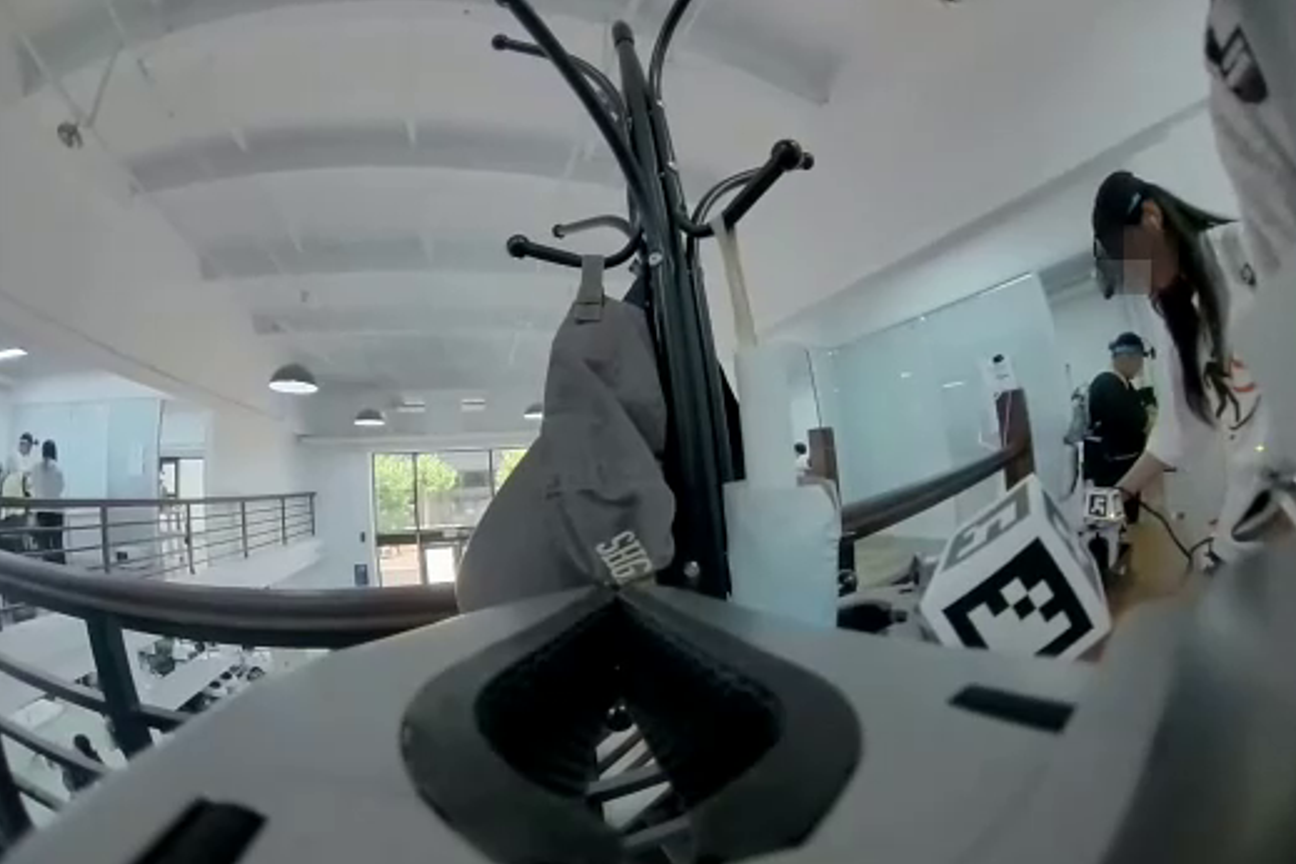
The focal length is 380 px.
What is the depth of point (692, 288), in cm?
30.6
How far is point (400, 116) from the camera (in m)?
2.250
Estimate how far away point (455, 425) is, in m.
5.533
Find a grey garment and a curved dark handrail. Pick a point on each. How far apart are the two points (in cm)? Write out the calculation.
Grey garment: pixel (583, 513), depth ≈ 21.4 cm
Curved dark handrail: pixel (323, 630), depth ≈ 38.3 cm
Offset in the image plane ≈ 44.6 cm
Depth offset = 38.3 - 21.4 = 16.9 cm
Total distance = sqrt(offset in the image plane^2 + depth offset^2) = sqrt(44.6^2 + 16.9^2) = 47.7 cm
